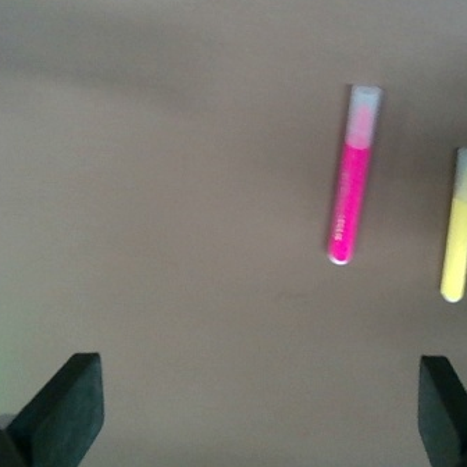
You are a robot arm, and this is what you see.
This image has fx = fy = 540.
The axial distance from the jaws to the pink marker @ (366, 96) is 15.2 centimetres.
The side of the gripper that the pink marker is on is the right.
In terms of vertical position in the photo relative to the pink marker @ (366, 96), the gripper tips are further down.
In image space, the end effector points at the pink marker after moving up.
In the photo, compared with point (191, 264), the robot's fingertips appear lower.
